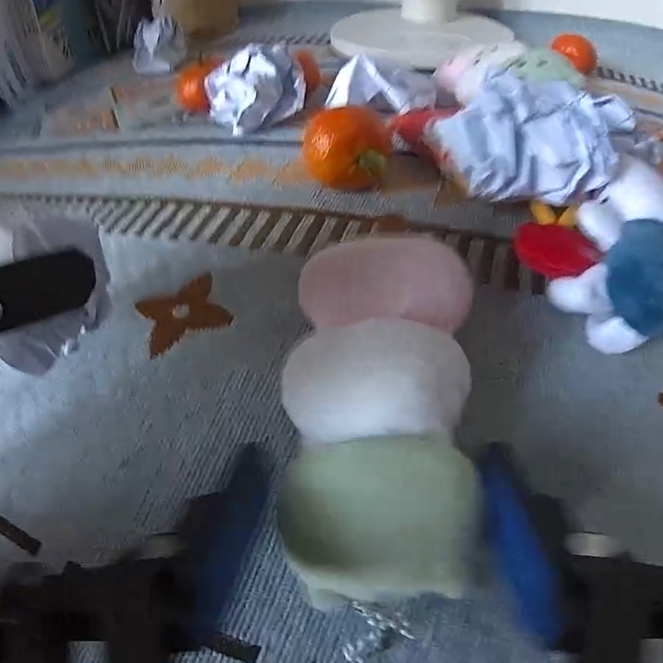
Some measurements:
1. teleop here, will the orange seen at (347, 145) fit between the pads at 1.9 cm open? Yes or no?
no
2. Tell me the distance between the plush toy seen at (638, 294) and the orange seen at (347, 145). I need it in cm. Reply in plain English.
The distance is about 12.9 cm.
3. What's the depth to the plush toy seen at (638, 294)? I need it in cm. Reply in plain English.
It's about 13.1 cm away.
